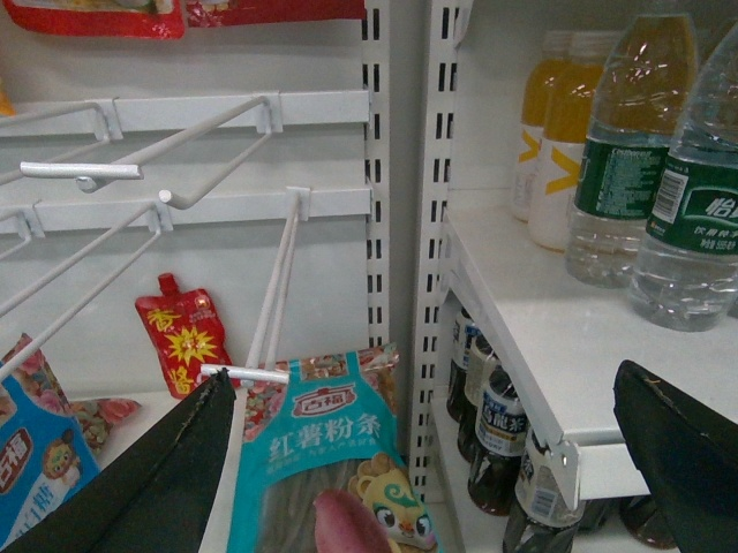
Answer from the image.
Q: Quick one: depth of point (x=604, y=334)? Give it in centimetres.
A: About 33.2 cm
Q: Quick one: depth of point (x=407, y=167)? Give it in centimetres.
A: About 53.7 cm
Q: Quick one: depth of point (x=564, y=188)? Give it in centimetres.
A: About 40.8 cm
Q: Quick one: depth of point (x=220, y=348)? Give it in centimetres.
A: About 58.1 cm
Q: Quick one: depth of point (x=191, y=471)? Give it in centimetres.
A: About 8.0 cm
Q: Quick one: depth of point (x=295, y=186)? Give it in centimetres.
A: About 50.1 cm
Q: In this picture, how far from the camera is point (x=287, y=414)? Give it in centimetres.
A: About 54.5 cm
